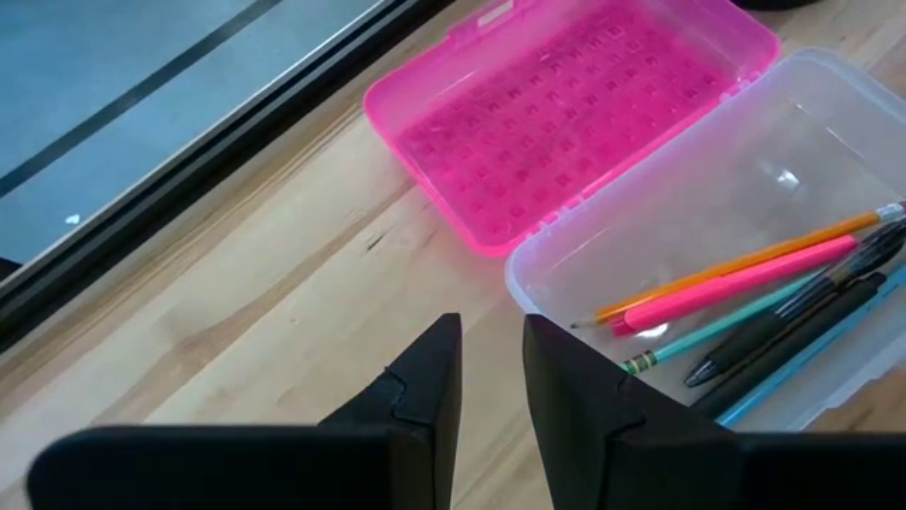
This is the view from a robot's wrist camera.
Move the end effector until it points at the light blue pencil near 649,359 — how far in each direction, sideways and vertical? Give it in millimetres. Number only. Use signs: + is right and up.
(+84, -68)
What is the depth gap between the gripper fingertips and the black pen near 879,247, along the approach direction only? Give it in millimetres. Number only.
124
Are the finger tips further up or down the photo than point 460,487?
up
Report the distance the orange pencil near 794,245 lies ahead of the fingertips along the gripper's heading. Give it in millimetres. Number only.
127
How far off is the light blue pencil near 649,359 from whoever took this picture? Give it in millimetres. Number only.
224
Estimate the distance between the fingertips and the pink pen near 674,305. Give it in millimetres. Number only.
155
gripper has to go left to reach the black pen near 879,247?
nope
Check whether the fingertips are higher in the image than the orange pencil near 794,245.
nope
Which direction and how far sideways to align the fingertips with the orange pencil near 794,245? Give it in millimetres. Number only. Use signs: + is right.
+164
